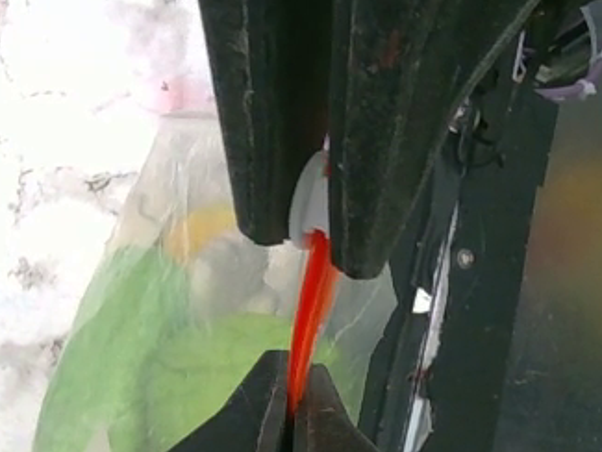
What's the camera's distance to the spot at pixel (x=389, y=382)?
A: 92.2 cm B: 43.5 cm
=> B: 43.5 cm
Can you see whether the spot at pixel (x=541, y=45) or the spot at pixel (x=95, y=158) is farther from the camera?
A: the spot at pixel (x=541, y=45) B: the spot at pixel (x=95, y=158)
=> A: the spot at pixel (x=541, y=45)
Please determine how far apart the spot at pixel (x=389, y=382) and the spot at pixel (x=523, y=414) are.
A: 30.5 cm B: 10.1 cm C: 17.5 cm
=> B: 10.1 cm
I want to know how far the spot at pixel (x=382, y=423) is from the camera.
A: 42.7 cm B: 24.1 cm
=> A: 42.7 cm
